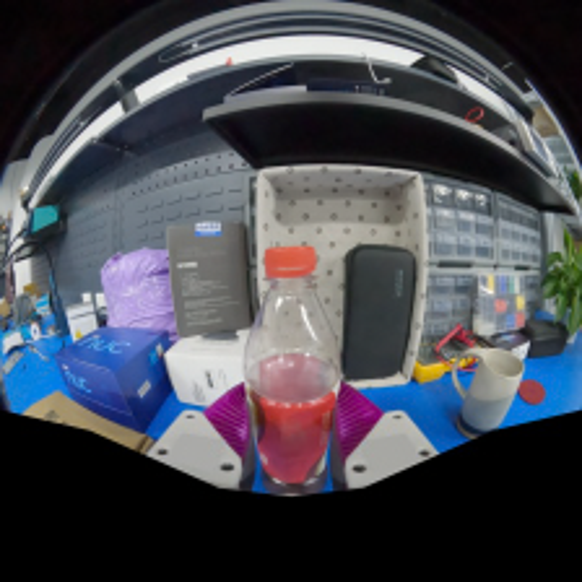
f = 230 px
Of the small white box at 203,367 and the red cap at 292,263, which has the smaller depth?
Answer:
red cap
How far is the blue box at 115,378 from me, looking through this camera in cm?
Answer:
19.5
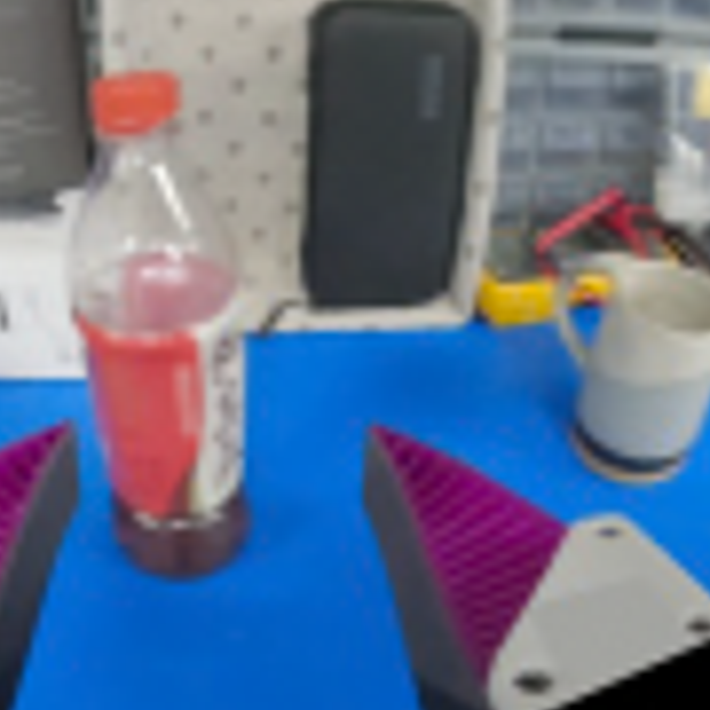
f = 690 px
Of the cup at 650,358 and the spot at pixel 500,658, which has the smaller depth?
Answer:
spot at pixel 500,658
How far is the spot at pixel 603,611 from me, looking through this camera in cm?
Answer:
8.6
